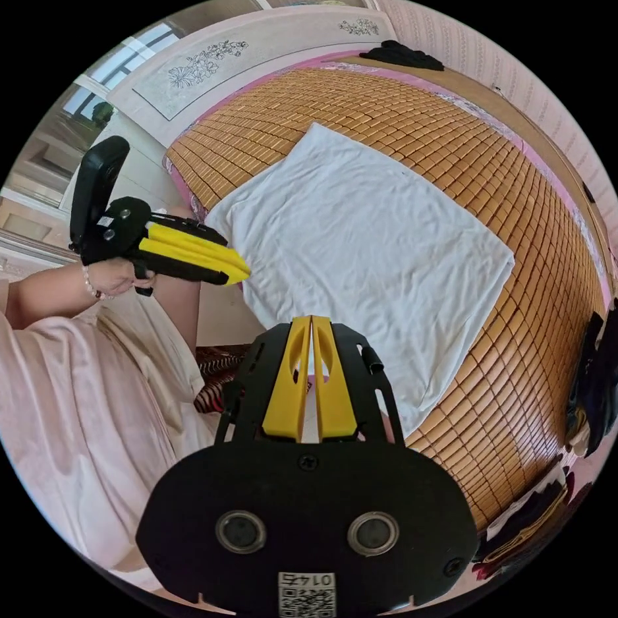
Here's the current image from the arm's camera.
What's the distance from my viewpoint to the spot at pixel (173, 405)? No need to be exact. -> Approximately 172 mm.
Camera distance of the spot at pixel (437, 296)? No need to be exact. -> It's roughly 184 mm from the lens.
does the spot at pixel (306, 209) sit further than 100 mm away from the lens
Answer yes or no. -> Yes.
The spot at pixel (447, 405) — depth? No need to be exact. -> That's 167 mm.
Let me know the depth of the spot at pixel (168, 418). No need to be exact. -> 156 mm, roughly.
